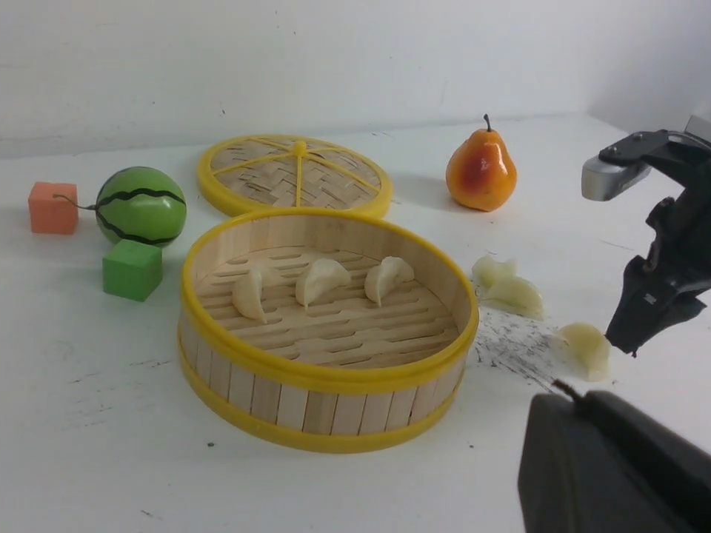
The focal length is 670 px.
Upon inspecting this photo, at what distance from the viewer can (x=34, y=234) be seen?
0.590 meters

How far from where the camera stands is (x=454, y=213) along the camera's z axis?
77.1cm

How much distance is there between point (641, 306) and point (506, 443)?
0.426 ft

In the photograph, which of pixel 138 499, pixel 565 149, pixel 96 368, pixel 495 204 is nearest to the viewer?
pixel 138 499

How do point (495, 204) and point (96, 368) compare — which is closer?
point (96, 368)

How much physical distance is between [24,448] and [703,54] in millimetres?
1209

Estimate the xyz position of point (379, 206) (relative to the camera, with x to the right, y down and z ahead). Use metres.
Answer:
(0.024, -0.061, 0.688)

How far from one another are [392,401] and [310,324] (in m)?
0.105

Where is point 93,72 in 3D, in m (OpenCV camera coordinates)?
(-0.279, -0.207, 0.701)

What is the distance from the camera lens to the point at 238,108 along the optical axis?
0.806 m

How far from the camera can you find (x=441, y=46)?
0.904 metres

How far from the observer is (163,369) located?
1.546ft

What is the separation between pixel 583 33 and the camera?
3.341ft

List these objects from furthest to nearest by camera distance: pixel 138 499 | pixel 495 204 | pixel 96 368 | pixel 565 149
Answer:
pixel 565 149 > pixel 495 204 > pixel 96 368 > pixel 138 499

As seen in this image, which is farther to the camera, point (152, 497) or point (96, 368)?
point (96, 368)

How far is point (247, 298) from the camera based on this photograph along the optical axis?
496 millimetres

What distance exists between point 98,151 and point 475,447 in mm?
540

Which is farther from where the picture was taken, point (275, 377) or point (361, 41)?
point (361, 41)

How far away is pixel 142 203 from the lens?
539mm

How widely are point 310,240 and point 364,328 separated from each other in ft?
0.377

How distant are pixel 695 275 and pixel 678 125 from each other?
940 millimetres

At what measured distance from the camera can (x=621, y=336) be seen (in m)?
0.490

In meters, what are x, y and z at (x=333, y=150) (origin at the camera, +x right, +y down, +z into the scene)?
(-0.025, -0.133, 0.768)
